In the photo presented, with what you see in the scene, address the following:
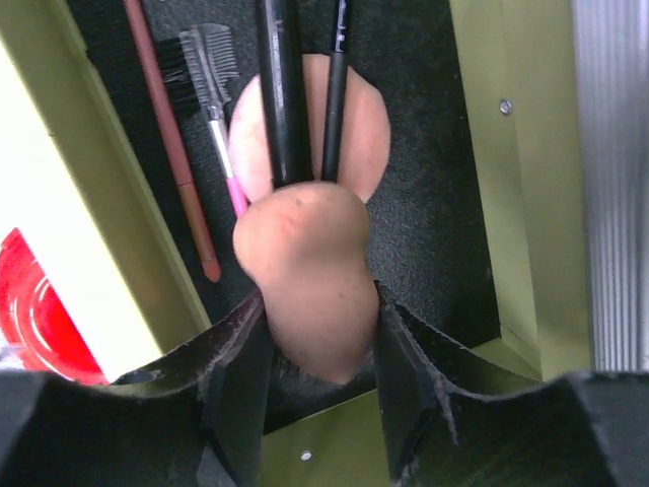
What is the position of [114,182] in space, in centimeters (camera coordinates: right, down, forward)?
(-6.2, -1.8, 12.9)

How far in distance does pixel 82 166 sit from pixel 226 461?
0.246 feet

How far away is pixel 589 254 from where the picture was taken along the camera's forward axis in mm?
76

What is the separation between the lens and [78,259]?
102 mm

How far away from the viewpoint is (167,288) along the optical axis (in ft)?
0.47

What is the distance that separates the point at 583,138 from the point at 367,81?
4.09 inches

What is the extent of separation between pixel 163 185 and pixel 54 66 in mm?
52

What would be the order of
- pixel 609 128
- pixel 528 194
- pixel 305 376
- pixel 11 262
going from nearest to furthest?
pixel 609 128 < pixel 528 194 < pixel 11 262 < pixel 305 376

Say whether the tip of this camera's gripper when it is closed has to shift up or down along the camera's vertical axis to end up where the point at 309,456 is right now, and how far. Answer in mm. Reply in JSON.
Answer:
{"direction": "down", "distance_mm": 72}

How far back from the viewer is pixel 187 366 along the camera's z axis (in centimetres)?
7.9

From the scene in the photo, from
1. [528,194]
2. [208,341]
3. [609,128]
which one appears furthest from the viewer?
[528,194]

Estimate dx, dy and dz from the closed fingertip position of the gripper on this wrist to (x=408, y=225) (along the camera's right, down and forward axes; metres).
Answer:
(0.036, -0.025, 0.033)

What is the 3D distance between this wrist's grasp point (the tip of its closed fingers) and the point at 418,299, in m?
0.06

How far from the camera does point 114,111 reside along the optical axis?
5.74 inches

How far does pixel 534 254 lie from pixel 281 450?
13.5 cm

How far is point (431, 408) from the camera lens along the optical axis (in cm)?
6.3

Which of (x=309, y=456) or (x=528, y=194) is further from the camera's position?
(x=309, y=456)

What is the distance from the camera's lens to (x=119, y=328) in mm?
110

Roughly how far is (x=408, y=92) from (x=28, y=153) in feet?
0.41

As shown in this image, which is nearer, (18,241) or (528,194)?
(528,194)

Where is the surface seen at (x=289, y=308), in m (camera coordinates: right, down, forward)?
(-0.010, 0.018, 0.120)

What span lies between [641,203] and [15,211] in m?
0.12

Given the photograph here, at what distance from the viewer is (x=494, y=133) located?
15.8cm

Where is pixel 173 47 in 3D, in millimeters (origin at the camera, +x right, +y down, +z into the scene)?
(-49, -64, 142)

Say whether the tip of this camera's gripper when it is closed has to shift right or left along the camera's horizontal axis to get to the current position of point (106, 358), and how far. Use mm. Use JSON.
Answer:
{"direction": "left", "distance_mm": 56}

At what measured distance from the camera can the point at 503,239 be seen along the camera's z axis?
17.9 centimetres

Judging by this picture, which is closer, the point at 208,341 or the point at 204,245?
the point at 208,341
